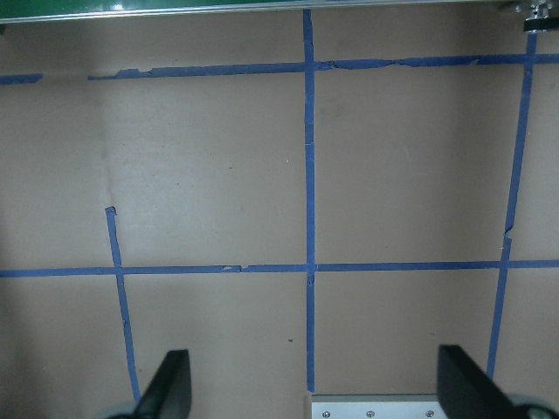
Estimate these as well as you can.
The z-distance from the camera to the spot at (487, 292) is 20.2 in.
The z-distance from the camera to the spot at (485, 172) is 18.6 in.
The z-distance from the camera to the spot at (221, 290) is 20.6 in.
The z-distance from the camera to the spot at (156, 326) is 21.3 in.
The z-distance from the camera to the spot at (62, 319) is 21.4 in.
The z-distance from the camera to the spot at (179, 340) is 21.5 in.
